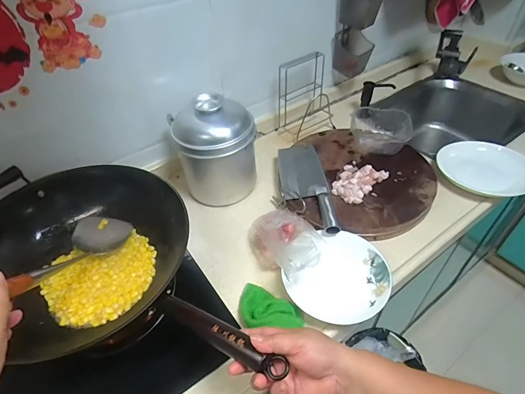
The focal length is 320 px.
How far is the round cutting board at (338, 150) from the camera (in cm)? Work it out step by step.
Edge pixels: (285, 200), (433, 200)
Actual size ≈ 37.3 cm
Apparent size = 433 − 285 = 148 px
Depth = focal length × actual size / apparent size = 320 × 37.3 / 148 = 80.6 cm
